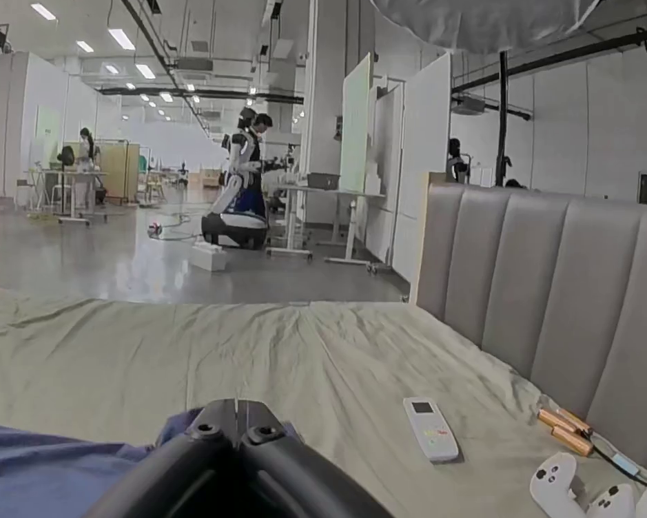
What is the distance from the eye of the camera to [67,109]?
5856mm

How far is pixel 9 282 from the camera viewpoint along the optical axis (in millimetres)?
2263

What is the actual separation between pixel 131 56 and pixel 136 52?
13.5 centimetres

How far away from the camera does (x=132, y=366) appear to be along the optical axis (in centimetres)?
59.7

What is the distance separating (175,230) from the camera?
15.633 feet

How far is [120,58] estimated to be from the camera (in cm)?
629.4

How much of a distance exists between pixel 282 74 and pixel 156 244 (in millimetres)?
4484

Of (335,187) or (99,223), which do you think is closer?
(335,187)

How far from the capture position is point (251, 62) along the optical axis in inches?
276.19

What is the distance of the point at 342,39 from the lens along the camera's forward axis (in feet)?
18.306

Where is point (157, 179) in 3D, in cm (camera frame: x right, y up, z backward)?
(-290.8, 141.4, -637.2)

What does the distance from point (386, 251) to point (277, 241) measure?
139.7 cm

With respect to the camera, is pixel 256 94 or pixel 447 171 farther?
pixel 256 94

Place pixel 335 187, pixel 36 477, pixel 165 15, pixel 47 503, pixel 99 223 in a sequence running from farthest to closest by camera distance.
pixel 165 15, pixel 99 223, pixel 335 187, pixel 36 477, pixel 47 503

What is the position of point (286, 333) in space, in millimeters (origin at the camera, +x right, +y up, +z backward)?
(-76, -161, -840)

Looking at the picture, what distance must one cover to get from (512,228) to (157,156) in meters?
6.807

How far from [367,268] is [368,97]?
1.745 metres

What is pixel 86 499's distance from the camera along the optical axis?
0.997 feet

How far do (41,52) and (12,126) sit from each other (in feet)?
6.030

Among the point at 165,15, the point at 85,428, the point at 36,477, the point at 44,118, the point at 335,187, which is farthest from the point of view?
the point at 165,15

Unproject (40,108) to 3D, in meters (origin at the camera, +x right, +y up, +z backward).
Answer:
(-5.057, 2.774, -5.451)

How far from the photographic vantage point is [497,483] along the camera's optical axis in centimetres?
41.9

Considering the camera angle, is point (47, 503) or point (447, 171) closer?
point (47, 503)
